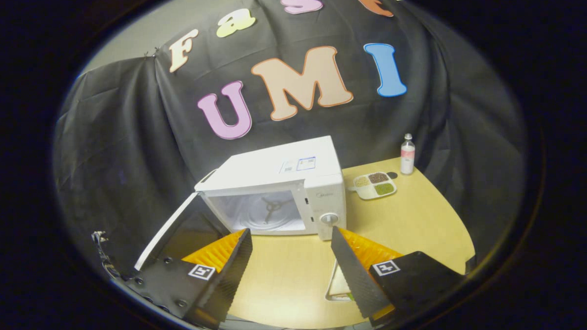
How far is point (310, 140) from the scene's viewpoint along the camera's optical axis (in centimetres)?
55.2

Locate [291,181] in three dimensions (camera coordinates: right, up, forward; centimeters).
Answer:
(-0.5, -4.0, 33.4)

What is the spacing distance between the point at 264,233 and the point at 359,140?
57.9cm

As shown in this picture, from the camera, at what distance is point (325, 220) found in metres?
0.341

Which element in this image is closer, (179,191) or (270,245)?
(270,245)

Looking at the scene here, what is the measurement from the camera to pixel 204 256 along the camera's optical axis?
0.262ft

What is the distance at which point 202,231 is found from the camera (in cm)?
35.9

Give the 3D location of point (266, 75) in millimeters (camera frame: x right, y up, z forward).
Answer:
(-106, 420, 548)

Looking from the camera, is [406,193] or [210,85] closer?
[406,193]

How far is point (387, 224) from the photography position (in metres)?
0.386

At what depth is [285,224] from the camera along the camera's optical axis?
1.549 ft

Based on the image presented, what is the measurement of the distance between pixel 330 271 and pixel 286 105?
26.67 inches

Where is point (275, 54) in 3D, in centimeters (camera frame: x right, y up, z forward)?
(-6.7, 51.7, 49.1)

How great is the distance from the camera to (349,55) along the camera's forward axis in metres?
0.455

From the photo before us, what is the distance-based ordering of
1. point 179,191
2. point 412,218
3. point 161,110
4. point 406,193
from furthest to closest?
1. point 179,191
2. point 161,110
3. point 406,193
4. point 412,218

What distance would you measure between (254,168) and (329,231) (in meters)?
0.292

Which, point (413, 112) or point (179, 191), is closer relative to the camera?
point (413, 112)

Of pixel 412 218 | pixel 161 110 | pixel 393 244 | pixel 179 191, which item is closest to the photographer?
pixel 393 244

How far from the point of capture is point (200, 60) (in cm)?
50.7

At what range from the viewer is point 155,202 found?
2.331ft

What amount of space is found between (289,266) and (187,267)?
39.6 cm

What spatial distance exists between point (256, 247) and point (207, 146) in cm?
64.2

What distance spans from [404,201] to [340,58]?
653 millimetres
